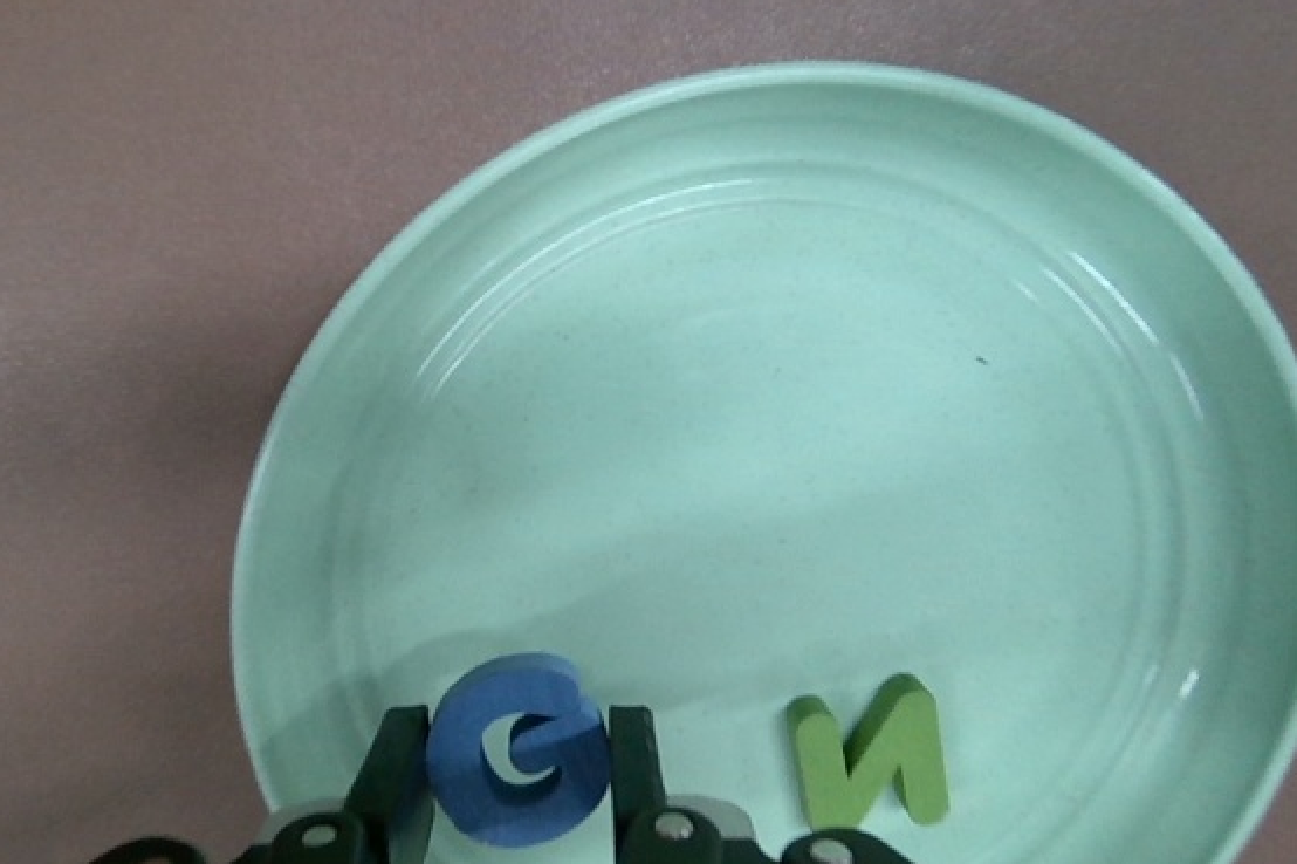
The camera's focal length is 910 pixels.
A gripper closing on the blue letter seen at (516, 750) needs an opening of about 3.0 cm.
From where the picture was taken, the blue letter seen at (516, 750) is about 15.2 cm away.
